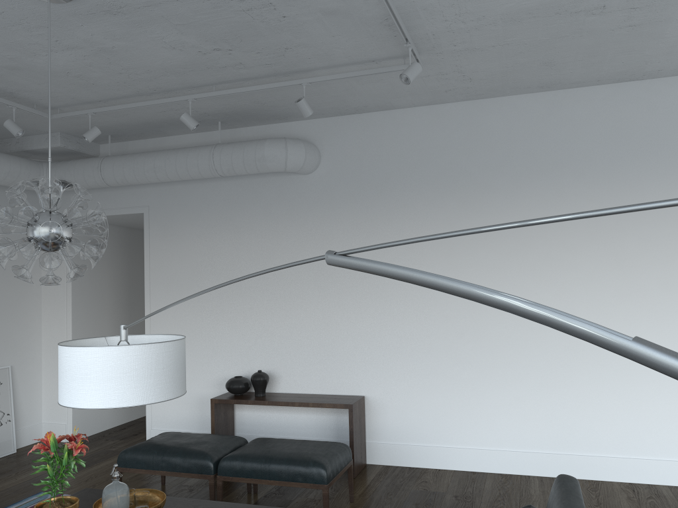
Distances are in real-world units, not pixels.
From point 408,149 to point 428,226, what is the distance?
726 millimetres

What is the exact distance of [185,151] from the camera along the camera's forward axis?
557 cm

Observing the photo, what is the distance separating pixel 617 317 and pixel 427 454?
1979mm

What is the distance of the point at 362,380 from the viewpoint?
212 inches

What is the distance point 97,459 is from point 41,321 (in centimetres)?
178

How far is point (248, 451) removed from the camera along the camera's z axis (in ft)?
13.7

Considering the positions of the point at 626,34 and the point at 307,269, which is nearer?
the point at 626,34

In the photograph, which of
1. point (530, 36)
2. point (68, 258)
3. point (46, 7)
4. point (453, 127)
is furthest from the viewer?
point (453, 127)

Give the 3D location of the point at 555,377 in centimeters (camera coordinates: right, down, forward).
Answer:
(180, 102, 487)

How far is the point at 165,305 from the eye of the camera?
606 cm

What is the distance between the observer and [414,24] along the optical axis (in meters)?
3.60

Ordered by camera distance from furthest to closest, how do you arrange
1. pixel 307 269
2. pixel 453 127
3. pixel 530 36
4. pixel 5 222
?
pixel 307 269
pixel 453 127
pixel 530 36
pixel 5 222

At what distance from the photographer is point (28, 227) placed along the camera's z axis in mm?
2890

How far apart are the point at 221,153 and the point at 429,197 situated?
1950 mm

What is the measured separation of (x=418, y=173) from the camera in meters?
5.29

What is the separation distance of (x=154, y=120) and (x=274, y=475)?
3.42m

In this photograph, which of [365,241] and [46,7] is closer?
[46,7]

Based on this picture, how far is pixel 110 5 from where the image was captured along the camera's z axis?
3.26 meters

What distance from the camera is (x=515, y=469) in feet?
16.2

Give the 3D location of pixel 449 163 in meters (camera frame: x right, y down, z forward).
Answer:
(0.98, -0.80, 5.21)

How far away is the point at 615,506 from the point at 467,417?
50.9 inches

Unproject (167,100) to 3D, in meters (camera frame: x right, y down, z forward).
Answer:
(-1.38, -1.23, 4.73)

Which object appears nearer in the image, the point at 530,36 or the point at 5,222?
the point at 5,222
